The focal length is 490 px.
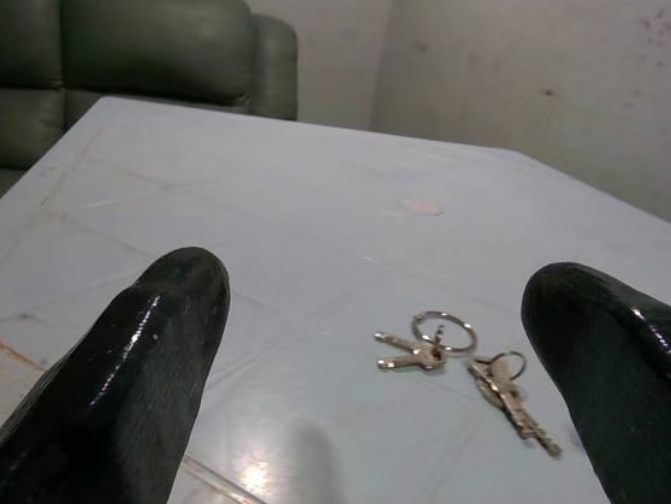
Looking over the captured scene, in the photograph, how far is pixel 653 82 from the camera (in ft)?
2.69

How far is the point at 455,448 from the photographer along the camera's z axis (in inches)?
8.77

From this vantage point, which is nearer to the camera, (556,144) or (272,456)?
(272,456)

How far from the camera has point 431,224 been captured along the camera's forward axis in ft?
1.57

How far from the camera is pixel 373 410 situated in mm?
236

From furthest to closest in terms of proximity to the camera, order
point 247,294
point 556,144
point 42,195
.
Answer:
point 556,144, point 42,195, point 247,294

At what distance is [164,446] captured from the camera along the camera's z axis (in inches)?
2.87

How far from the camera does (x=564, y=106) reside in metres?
0.95

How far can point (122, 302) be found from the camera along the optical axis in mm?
74

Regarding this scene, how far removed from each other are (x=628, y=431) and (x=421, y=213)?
441mm

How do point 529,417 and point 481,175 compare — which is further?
point 481,175

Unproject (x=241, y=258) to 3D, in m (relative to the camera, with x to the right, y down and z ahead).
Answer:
(-0.068, 0.004, 0.352)

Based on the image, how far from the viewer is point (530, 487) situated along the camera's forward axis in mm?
209

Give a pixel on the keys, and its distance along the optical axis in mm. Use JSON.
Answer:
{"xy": [504, 387], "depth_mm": 260}

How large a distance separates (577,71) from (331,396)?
3.087ft

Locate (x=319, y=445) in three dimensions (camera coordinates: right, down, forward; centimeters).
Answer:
(-0.7, 8.4, 21.2)

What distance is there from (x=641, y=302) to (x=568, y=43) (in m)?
1.06

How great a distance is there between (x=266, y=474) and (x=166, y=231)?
229 millimetres
